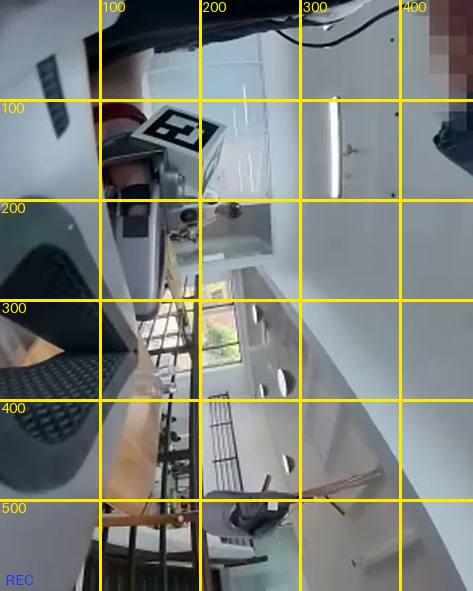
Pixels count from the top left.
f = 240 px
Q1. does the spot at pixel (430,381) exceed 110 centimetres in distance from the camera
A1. Yes.

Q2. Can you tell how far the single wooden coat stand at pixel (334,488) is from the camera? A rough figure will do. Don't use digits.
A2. Fifty-seven centimetres.

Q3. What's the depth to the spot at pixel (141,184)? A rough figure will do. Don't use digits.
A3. Twenty centimetres.

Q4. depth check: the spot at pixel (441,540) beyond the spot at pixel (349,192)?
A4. No.

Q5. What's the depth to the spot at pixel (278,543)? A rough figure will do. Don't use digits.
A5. Four hundred fifty-one centimetres.

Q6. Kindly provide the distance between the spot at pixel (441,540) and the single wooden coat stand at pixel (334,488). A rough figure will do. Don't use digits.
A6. Eighty-four centimetres.

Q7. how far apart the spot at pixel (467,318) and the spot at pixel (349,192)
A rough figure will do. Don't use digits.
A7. Two hundred seventy-two centimetres.

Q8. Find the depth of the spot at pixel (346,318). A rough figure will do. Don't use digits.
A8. Two hundred fifty-seven centimetres.

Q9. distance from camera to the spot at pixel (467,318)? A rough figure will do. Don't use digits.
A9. One hundred ninety-seven centimetres.

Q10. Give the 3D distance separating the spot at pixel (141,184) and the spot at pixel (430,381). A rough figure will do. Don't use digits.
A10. Two hundred thirty centimetres.

